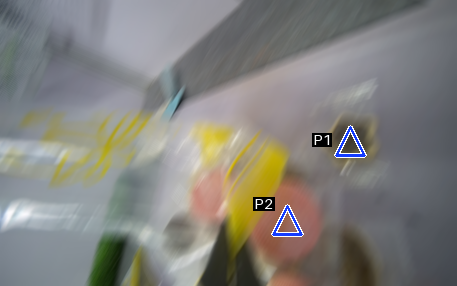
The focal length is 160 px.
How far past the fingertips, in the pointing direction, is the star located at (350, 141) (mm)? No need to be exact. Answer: 33
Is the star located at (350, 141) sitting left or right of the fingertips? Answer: right
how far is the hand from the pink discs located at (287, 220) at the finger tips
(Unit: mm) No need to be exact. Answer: 35
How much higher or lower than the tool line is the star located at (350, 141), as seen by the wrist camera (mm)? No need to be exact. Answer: 39 up
